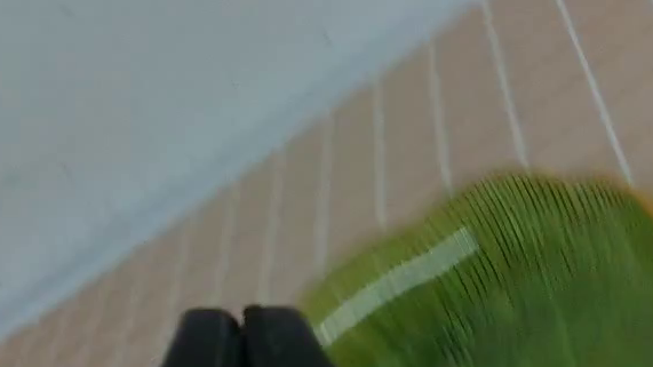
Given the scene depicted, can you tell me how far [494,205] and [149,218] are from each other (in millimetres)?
470

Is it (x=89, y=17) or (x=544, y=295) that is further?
(x=89, y=17)

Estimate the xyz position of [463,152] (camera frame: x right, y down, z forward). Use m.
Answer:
(0.085, -0.020, 0.661)

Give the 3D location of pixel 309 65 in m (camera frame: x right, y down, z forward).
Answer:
(-0.014, -0.095, 0.834)

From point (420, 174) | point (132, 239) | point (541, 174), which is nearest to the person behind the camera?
point (541, 174)

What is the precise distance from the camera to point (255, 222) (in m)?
0.80

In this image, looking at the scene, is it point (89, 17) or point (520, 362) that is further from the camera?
point (89, 17)

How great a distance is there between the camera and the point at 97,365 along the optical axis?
0.80 m

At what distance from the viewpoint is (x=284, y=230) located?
2.477ft

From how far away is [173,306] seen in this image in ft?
2.58

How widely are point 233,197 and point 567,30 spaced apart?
315mm

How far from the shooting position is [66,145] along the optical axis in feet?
2.89

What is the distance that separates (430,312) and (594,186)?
4.18 inches

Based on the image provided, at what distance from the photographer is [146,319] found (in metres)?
0.80

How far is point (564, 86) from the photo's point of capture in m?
0.64

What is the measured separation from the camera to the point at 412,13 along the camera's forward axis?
0.81 m

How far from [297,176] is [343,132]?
1.95 inches
